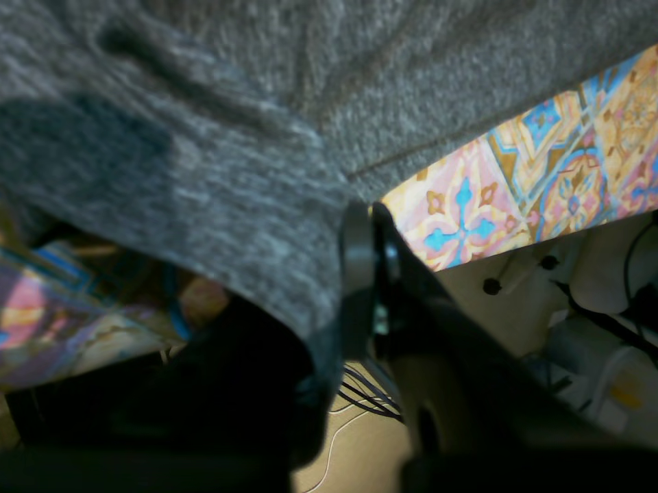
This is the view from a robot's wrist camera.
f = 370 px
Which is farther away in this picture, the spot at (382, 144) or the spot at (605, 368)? The spot at (605, 368)
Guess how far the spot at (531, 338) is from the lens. 1940 mm
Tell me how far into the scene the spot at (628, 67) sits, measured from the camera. 259 mm
